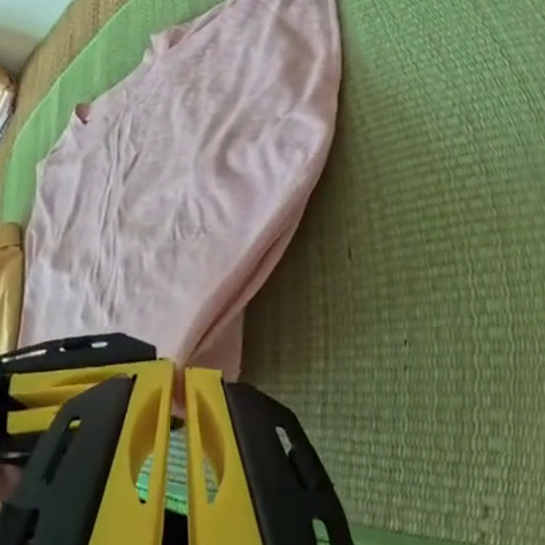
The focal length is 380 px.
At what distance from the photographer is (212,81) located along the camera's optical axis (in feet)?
1.599

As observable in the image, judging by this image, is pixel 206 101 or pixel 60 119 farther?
pixel 60 119

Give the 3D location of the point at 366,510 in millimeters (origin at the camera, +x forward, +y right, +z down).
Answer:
(273, 89, 188)

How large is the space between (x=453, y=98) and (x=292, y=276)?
0.222 m

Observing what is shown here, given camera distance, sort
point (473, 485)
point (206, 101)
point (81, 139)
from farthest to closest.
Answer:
point (81, 139) > point (206, 101) > point (473, 485)

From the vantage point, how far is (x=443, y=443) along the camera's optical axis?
0.850 feet

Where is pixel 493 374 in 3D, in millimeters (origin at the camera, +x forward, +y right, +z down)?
(254, 165, 62)

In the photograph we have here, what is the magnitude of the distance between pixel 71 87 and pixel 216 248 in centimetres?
67.9

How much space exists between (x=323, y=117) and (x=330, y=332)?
0.200 metres

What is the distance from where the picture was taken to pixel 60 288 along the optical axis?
2.051 feet

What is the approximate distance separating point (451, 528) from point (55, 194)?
84.9cm

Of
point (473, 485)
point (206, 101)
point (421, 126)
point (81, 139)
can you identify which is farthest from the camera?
point (81, 139)

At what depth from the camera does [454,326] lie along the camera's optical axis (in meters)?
0.279

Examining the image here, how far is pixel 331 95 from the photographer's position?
14.75 inches

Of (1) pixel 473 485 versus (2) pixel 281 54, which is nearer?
(1) pixel 473 485

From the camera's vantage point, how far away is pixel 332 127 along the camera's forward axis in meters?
0.357

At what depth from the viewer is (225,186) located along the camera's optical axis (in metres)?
0.423

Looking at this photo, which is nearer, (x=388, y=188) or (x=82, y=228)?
(x=388, y=188)

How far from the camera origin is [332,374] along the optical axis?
321 millimetres

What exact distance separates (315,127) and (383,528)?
13.98 inches

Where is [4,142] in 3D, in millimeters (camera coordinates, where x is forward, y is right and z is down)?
(1078, -863, -510)

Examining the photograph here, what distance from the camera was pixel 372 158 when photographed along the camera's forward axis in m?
0.347

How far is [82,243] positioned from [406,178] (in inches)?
20.44
